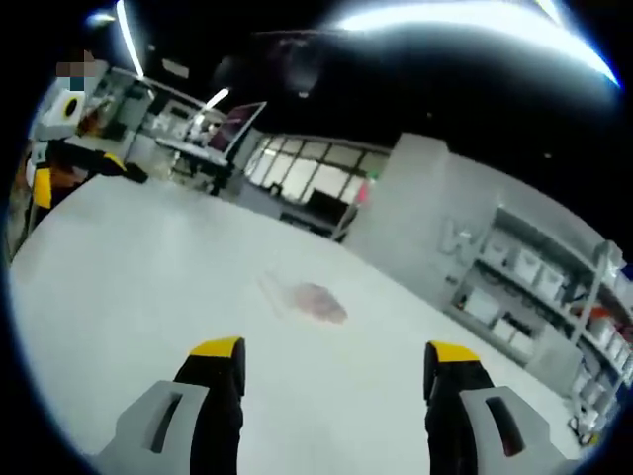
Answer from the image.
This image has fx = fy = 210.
- camera range to point (402, 157): 108.4 in
- point (300, 191) depth estimate: 179.9 in
- point (411, 386) depth from viewpoint: 8.7 in
- depth reading for point (246, 323): 7.9 in
- measured depth of point (258, 359): 6.4 in
- point (380, 207) farther than point (306, 242) by: 80.3 in
- dist point (258, 359) to point (411, 386): 8.0 in
- real distance point (246, 323) to point (300, 191): 181.0 in
